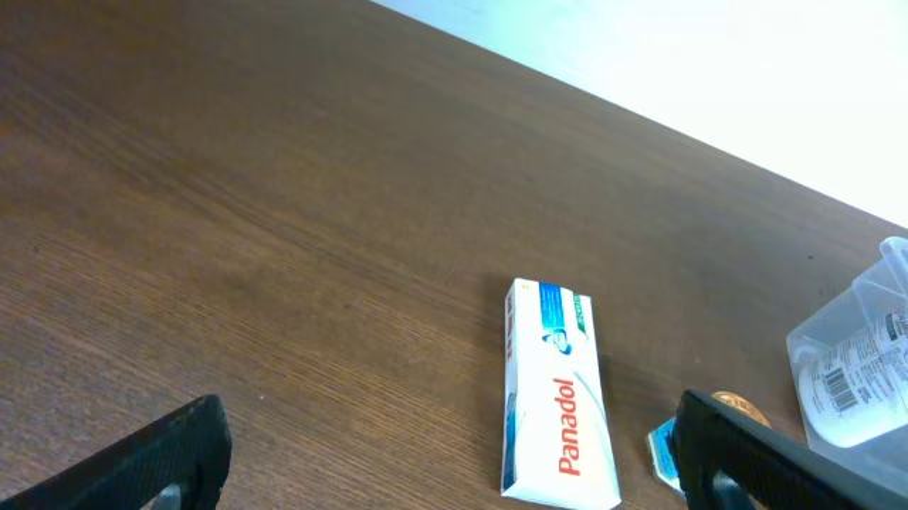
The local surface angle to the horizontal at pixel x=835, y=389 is 88°.
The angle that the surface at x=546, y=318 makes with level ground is 5°.
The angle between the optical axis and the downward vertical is 45°.
